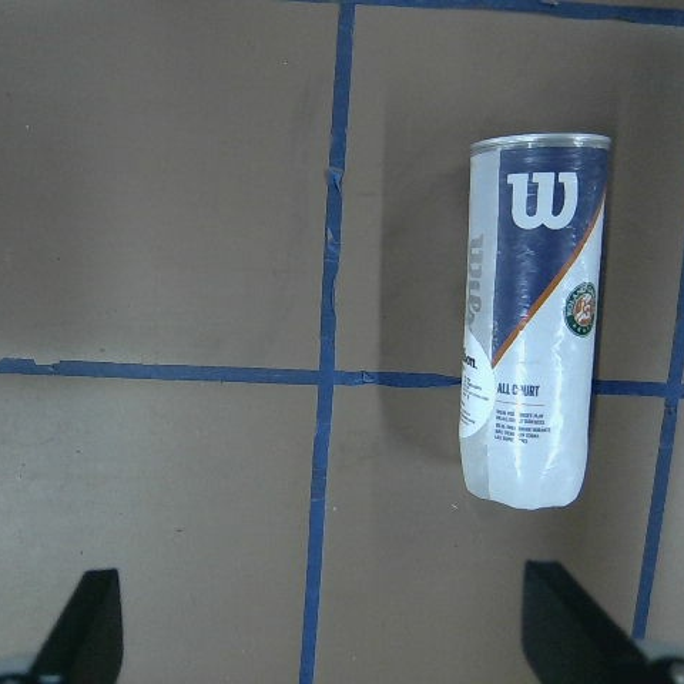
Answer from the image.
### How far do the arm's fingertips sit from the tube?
Looks like 25.9 cm.

